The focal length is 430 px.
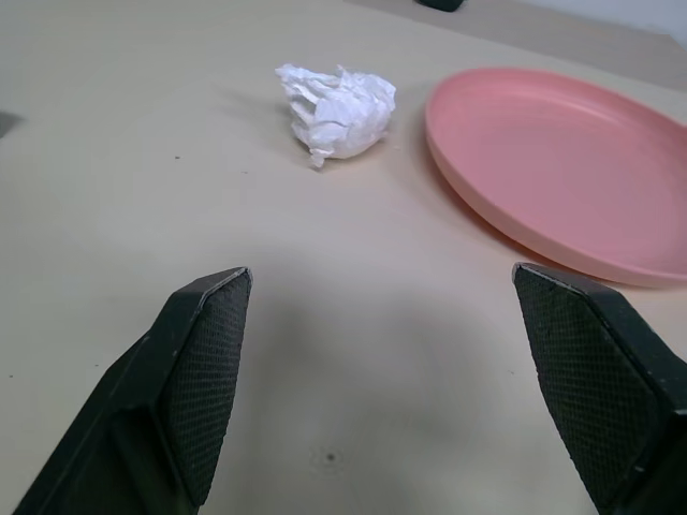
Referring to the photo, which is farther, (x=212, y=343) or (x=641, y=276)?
(x=641, y=276)

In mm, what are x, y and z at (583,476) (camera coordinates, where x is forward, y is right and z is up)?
(72, 43, -39)

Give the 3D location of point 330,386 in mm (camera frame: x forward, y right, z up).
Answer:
(137, -2, -43)

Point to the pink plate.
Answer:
(568,173)

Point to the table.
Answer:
[139, 181]

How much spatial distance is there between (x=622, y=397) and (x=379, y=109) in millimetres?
185

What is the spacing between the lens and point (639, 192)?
252mm

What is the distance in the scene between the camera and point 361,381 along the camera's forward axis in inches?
5.52

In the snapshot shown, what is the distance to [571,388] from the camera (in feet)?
0.25

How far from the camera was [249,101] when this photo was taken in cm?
26.0

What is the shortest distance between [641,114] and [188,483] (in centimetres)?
35.4

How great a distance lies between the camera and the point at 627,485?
62 mm

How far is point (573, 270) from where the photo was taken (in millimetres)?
195

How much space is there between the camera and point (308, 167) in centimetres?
22.6

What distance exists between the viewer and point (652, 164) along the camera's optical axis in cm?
27.4

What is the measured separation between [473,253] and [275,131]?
131 mm

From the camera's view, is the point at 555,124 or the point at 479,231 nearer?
the point at 479,231

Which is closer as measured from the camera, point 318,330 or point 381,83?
point 318,330

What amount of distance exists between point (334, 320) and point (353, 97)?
0.384ft
